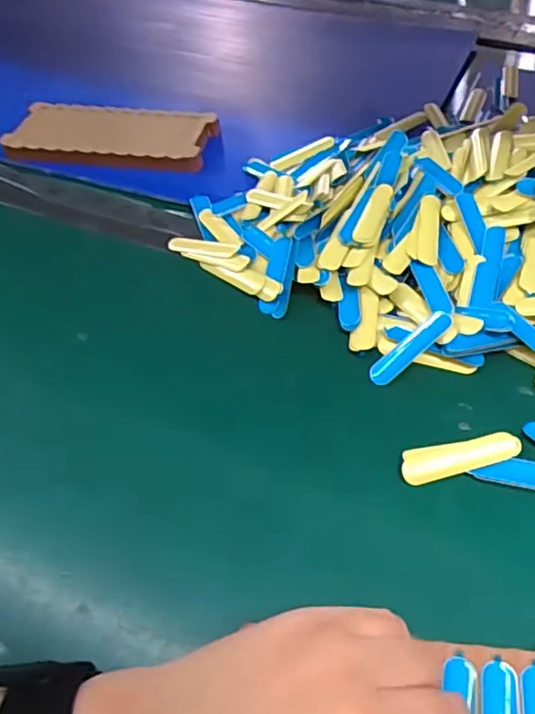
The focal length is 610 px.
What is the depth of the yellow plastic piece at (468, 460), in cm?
32.9
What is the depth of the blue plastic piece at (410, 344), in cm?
37.6
